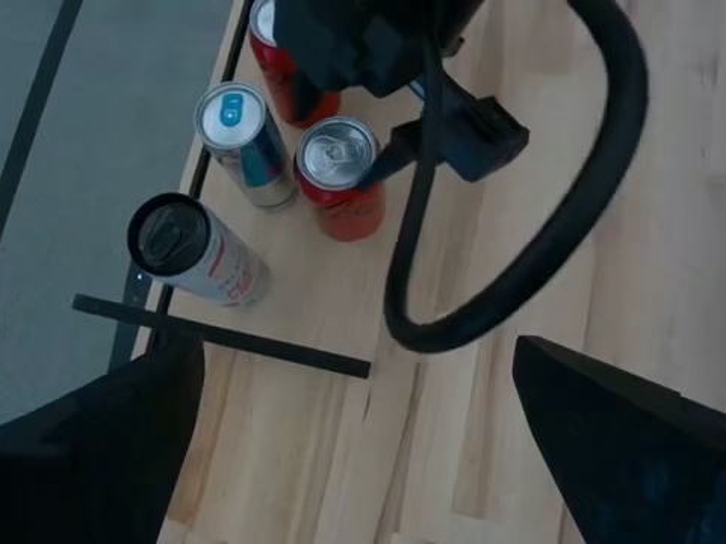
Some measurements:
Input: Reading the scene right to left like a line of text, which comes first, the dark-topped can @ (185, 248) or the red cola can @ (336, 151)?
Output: the red cola can
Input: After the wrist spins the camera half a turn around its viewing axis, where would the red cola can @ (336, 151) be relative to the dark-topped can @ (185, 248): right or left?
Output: left
